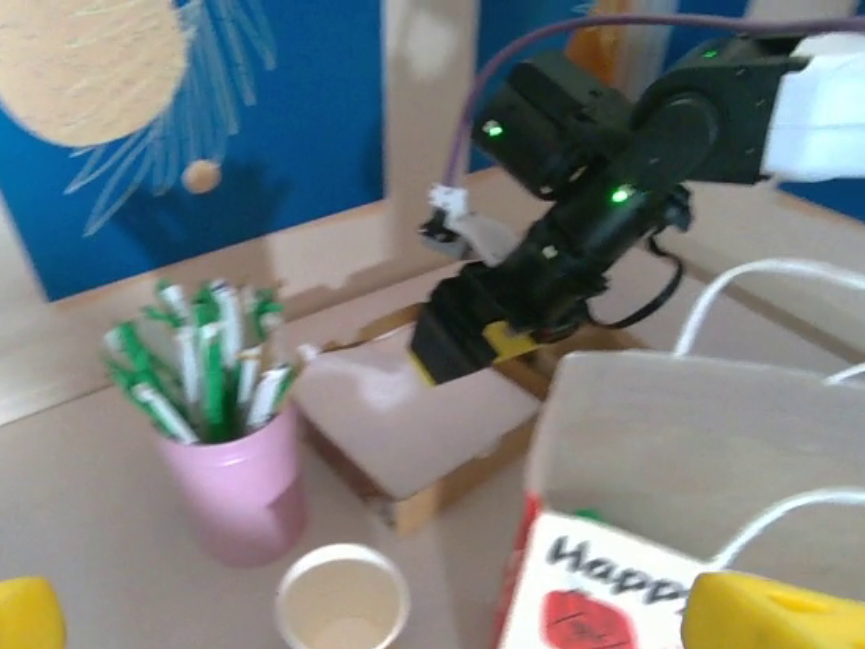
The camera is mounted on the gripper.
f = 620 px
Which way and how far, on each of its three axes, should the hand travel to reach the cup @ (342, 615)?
About 2 centimeters left, 32 centimeters down and 30 centimeters forward.

